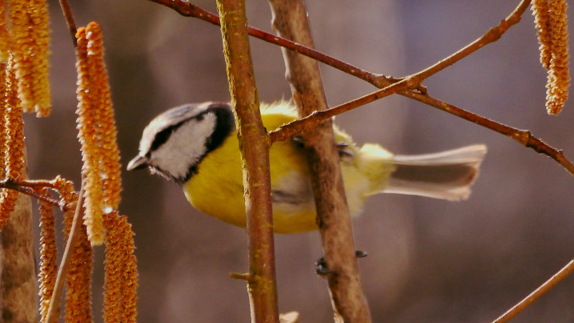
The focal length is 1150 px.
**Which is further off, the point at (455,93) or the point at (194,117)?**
The point at (455,93) is the farther one.

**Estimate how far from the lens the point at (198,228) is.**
44 cm, roughly.

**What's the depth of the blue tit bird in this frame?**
Somewhere near 36 cm.

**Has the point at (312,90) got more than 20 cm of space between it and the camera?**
Yes

